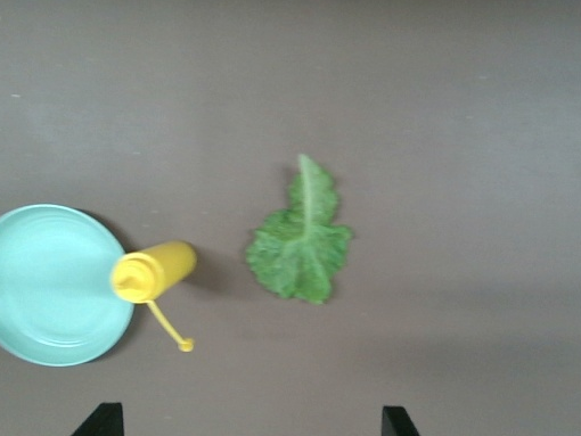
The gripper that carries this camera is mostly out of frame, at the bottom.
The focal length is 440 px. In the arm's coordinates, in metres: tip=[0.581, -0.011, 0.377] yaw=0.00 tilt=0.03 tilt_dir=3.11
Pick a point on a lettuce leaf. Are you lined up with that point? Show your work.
Lettuce leaf: pixel (296, 253)
Going straight down, the gripper lands at: (284, 270)
Gap right in the image ≈ 0.015 m
Gap up in the image ≈ 0.022 m
Image right, in the arm's axes = (cos(yaw), sin(yaw)) = (cos(0.00), sin(0.00)) = (1.000, 0.000)
Image up, in the arm's axes = (-sin(yaw), cos(yaw)) = (0.000, 1.000)
Move = gap right · image right + gap up · image up = 0.015 · (1.000, 0.000) + 0.022 · (0.000, 1.000) = (0.015, 0.022) m
Target = tip + move = (0.581, -0.011) + (0.015, 0.022) = (0.596, 0.011) m
Distance to move = √(0.015² + 0.022²) = 0.027 m
Lined up (within 0.02 m)? 0.027 ≥ 0.02, so no
